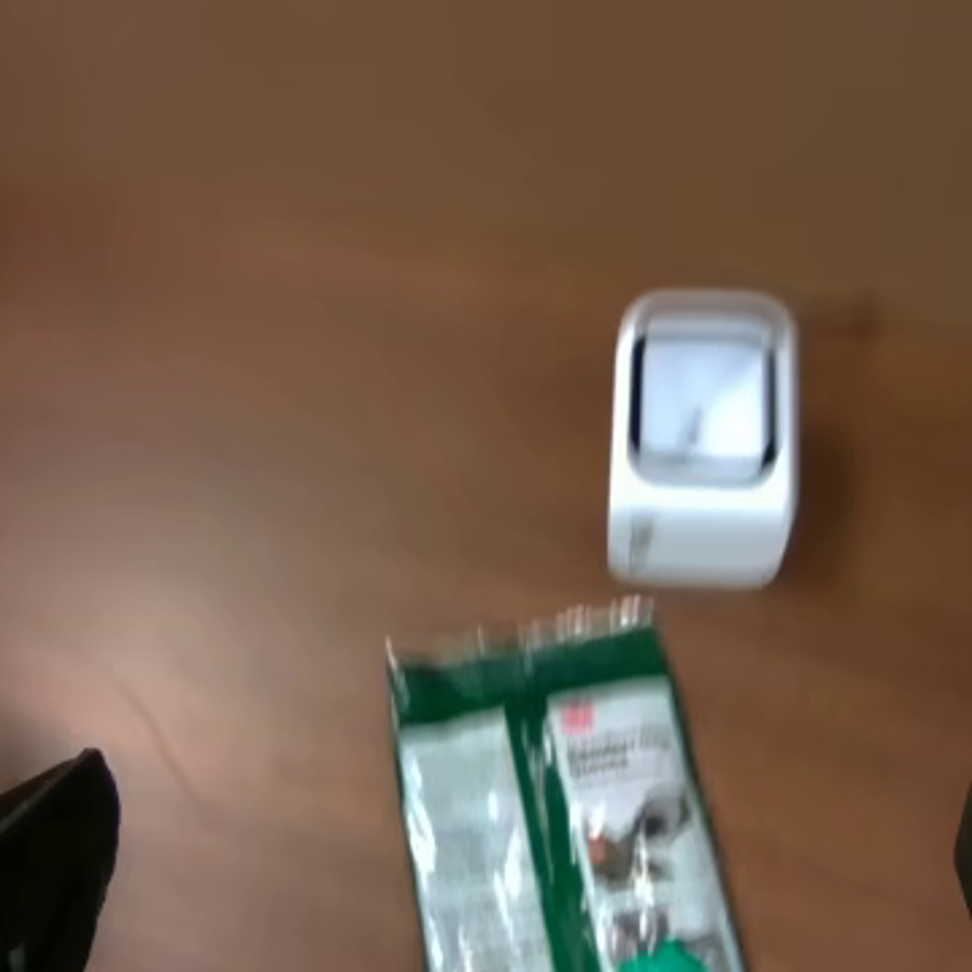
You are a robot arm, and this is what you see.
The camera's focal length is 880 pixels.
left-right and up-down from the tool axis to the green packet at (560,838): 1cm to the right / 23cm down.
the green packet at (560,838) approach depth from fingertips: 21cm.
